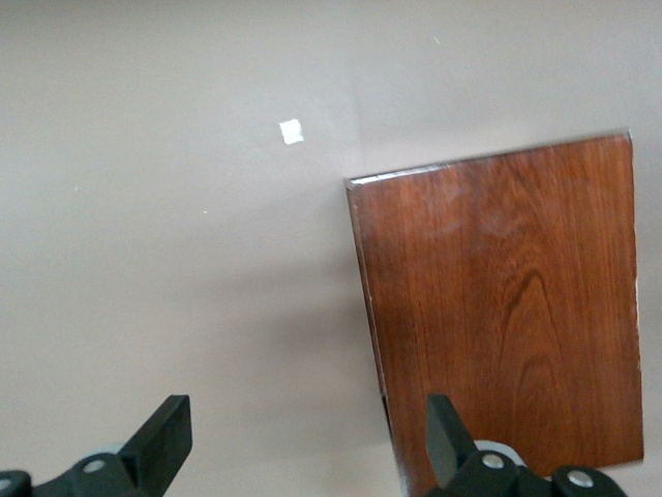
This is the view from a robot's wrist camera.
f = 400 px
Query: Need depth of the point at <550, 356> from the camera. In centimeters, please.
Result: 39.3 centimeters
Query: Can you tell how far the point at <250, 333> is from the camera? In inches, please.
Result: 23.6 inches
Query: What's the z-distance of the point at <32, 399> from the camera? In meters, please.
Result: 0.615 meters
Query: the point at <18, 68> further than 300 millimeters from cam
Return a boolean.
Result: true
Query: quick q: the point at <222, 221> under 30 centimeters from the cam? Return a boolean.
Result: false
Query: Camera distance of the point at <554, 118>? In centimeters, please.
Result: 55.0 centimeters
